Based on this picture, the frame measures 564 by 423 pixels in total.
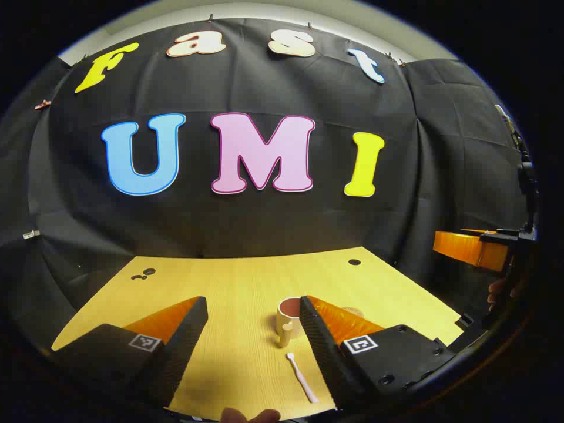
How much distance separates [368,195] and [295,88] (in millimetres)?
544

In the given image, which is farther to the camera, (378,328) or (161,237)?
(161,237)

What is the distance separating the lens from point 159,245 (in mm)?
603

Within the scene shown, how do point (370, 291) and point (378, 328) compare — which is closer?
point (378, 328)

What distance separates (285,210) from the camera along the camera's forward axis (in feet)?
2.207

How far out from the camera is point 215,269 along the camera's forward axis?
1.985 feet

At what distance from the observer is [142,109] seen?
1.335ft

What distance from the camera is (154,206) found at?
0.548 meters

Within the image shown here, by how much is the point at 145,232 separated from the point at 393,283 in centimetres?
94.0

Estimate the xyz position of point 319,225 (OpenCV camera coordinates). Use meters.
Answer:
(0.147, 0.060, 0.726)

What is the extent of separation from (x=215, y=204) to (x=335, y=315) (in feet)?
1.885

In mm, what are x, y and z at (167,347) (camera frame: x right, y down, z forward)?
(-53, 77, 56)

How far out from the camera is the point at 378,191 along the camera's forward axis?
0.735 meters

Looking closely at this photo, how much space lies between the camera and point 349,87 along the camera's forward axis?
53.8cm

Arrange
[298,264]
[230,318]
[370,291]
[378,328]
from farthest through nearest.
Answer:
1. [298,264]
2. [370,291]
3. [230,318]
4. [378,328]

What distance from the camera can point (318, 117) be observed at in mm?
574

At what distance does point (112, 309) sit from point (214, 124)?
27.76 inches

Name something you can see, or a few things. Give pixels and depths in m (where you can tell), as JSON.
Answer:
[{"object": "coaster", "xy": [352, 309]}, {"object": "cup", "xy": [285, 317], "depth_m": 0.308}, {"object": "toothbrush", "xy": [301, 378]}]
